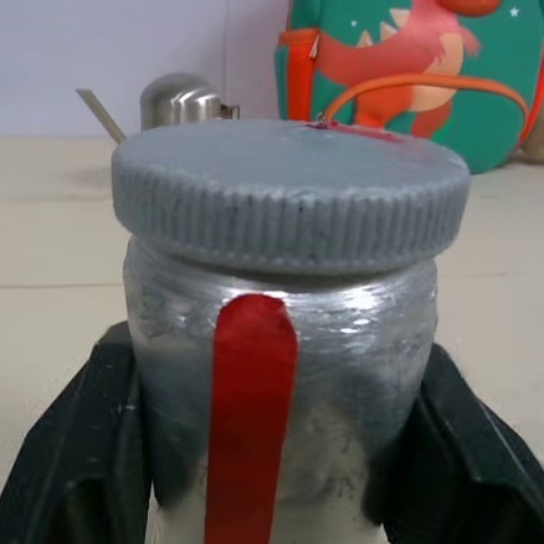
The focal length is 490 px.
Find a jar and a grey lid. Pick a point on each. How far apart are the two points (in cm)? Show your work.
Jar: pixel (326, 220), depth ≈ 5.3 cm
Grey lid: pixel (265, 195), depth ≈ 5.3 cm
Gap in the image plane ≈ 0.7 cm
Depth gap = 5.3 − 5.3 = 0.0 cm
Total distance = √(gap in the image plane² + depth gap²) = √(0.7² + 0.0²) = 0.7 cm
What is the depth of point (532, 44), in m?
0.43
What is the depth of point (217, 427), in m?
0.06
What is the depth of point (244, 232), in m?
0.05
